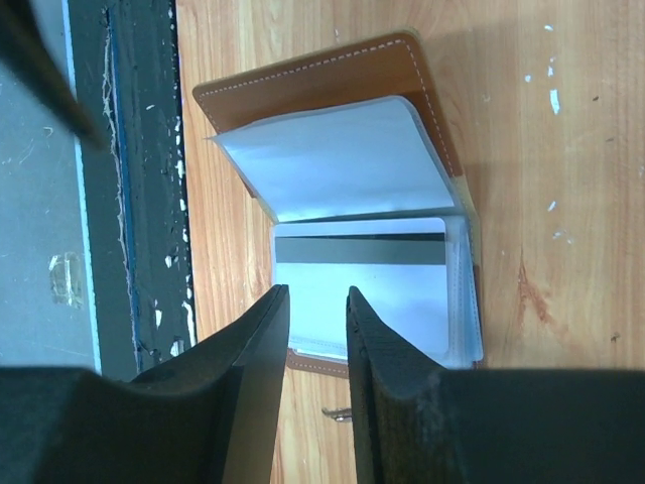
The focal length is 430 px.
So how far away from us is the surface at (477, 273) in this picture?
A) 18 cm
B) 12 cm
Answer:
A)
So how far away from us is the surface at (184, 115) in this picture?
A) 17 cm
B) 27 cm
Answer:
B)
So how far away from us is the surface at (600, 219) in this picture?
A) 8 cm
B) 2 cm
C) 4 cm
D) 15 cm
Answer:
D)
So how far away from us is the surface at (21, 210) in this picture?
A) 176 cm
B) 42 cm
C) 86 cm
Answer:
B)
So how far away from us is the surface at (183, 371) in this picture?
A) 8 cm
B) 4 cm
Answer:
A)
